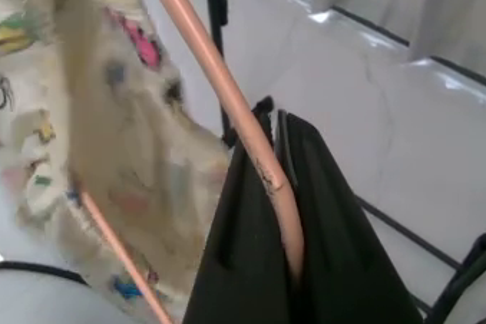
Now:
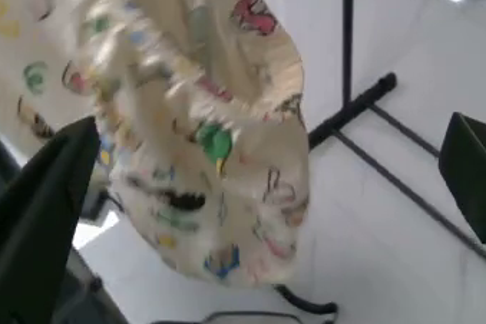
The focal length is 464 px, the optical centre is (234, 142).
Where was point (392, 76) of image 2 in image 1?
[268, 99]
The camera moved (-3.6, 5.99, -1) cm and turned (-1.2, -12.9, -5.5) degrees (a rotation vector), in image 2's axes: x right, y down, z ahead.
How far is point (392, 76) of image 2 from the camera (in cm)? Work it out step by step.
In image 1: (268, 99)
Lens distortion: small
With the camera's turn undone = (268, 99) rotated by (1.2, 12.9, 5.5) degrees = (381, 96)
Disparity in y = 96 - 76 = 20 px
Pixels from centre = 96 - 142 = -46 px
Depth = (focal length * move down - pixels from centre * move ahead) / disparity = (464 * 5.99 - (-46) * (-1)) / 20 = (2779.36 - 46) / 20 = 2733.36 / 20 = 136.7 cm
